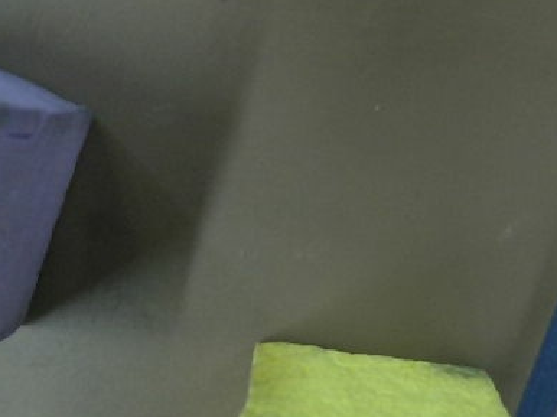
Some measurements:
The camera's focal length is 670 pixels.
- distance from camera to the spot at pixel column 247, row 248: 16.7 cm
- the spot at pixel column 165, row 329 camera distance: 17.1 cm
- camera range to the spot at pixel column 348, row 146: 16.2 cm
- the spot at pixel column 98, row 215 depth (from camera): 16.8 cm
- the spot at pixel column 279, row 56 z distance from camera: 16.0 cm
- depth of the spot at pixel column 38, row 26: 16.2 cm
